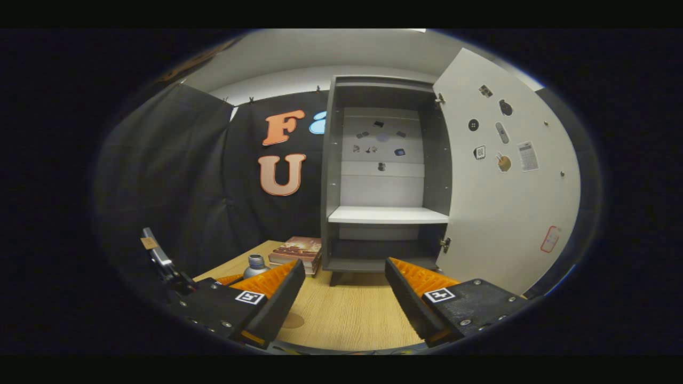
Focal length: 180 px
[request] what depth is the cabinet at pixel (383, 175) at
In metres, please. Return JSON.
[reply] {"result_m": 0.736}
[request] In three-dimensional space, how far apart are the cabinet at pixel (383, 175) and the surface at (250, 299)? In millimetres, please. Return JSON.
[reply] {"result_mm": 729}
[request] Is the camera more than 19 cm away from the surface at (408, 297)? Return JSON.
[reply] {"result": false}
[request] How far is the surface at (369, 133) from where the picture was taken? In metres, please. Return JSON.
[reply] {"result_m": 0.742}
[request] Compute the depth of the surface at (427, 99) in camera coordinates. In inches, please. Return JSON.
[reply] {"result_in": 21.7}
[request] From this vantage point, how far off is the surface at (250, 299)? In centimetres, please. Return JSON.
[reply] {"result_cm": 6.5}
